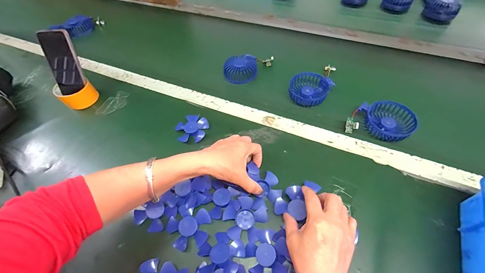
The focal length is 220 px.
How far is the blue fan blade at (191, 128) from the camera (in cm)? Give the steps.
Edge pixels: (174, 128), (209, 128)
True span ~ 7.6 cm
Span in pixels = 209 - 174 = 35 px
Depth = focal length * true span / span in pixels = 220 * 7.6 / 35 = 47.8 cm
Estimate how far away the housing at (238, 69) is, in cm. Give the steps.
Edge pixels: (223, 70), (257, 70)
True span ~ 8.9 cm
Span in pixels = 257 - 223 = 34 px
Depth = focal length * true span / span in pixels = 220 * 8.9 / 34 = 57.6 cm
